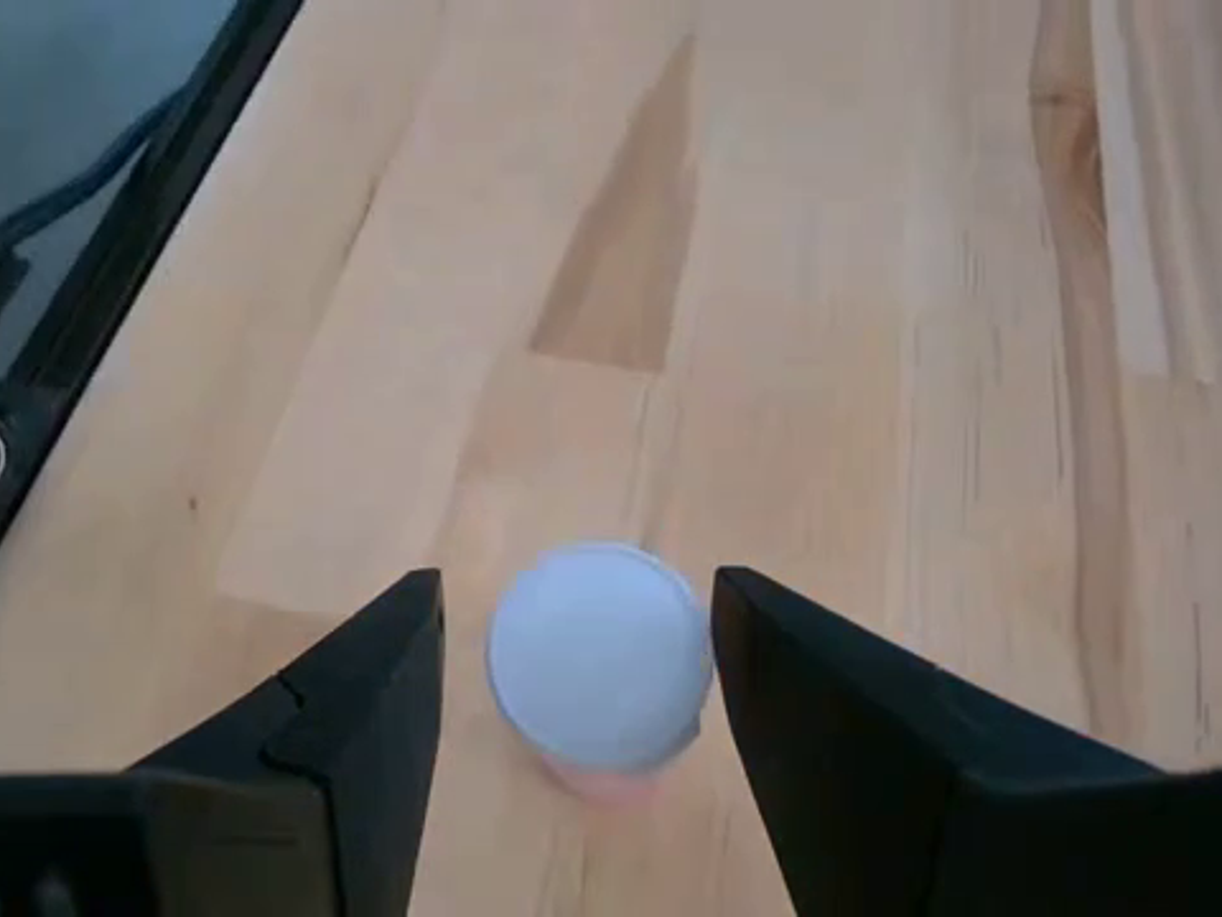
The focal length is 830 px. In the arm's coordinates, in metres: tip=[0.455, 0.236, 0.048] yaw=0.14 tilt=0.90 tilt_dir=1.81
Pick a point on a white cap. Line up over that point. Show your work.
White cap: at (602, 640)
Going straight down, the gripper lands at: (592, 598)
Gap right in the image ≈ 0.002 m
Gap up in the image ≈ -0.009 m
Image right, in the arm's axes = (cos(yaw), sin(yaw)) = (cos(0.14), sin(0.14)) = (0.990, 0.140)
Image up, in the arm's axes = (-sin(yaw), cos(yaw)) = (-0.140, 0.990)
Move = gap right * image right + gap up * image up = 0.002 * (0.990, 0.140) + (-0.009) * (-0.140, 0.990) = (0.003, -0.009) m
Target = tip + move = (0.455, 0.236) + (0.003, -0.009) = (0.458, 0.227) m
Length of the move = sqrt(0.003^2 + (-0.009)^2) = 0.009 m
Lined up already (within 0.02 m)? 0.009 < 0.02, so yes
